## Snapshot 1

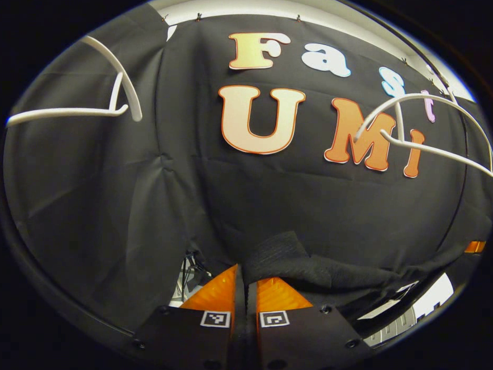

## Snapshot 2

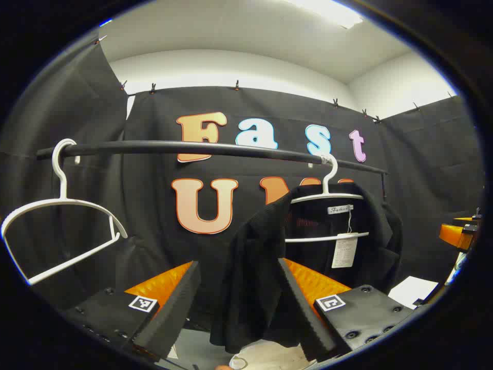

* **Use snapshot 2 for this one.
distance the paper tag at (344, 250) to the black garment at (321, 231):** 7.8 centimetres
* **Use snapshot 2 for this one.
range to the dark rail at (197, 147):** 20.4 centimetres
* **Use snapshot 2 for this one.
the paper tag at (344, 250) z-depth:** 28.1 centimetres
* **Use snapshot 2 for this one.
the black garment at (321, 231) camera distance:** 30.6 centimetres
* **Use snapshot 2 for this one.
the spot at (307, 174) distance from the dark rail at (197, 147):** 85.6 centimetres
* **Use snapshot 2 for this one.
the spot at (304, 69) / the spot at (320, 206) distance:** 178.9 centimetres
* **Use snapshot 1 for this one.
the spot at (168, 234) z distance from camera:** 78.0 centimetres
